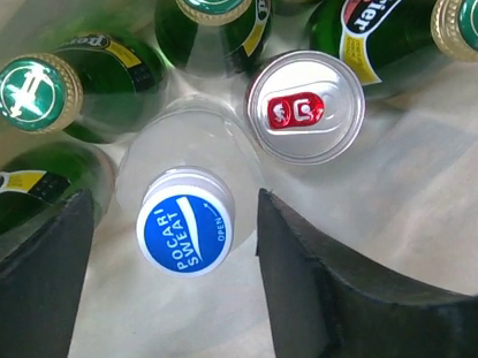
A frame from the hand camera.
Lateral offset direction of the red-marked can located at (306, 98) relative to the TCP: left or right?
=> right
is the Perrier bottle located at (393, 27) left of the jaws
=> no
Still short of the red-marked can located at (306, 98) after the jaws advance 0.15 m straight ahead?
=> no
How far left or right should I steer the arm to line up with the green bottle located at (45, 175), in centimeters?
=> left: 7
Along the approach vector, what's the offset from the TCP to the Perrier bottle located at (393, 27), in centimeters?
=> 8
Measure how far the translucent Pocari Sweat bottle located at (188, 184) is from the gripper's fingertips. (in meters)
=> 0.02
